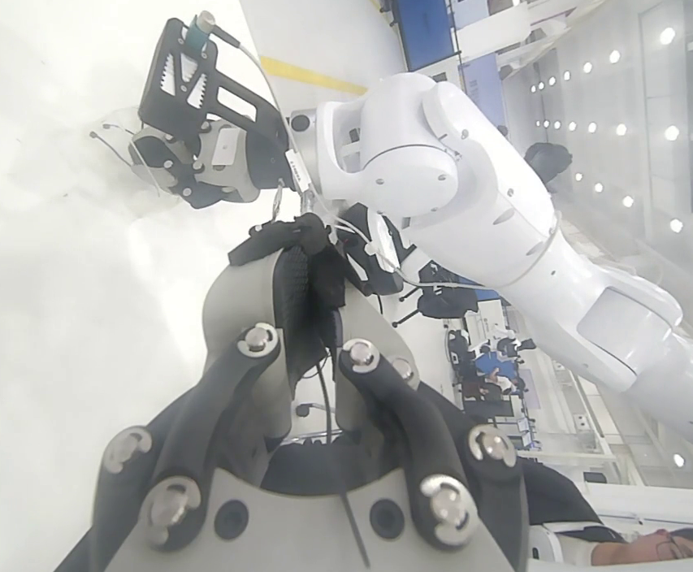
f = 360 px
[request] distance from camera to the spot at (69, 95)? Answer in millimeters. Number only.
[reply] 285
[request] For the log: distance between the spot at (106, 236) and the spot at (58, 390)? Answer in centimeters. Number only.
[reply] 13.2
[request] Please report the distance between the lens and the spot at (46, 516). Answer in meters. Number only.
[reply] 0.246
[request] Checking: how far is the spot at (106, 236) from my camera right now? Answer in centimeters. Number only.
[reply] 30.7
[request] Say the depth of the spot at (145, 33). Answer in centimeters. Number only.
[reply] 36.8
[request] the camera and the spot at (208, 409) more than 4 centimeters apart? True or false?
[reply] True.
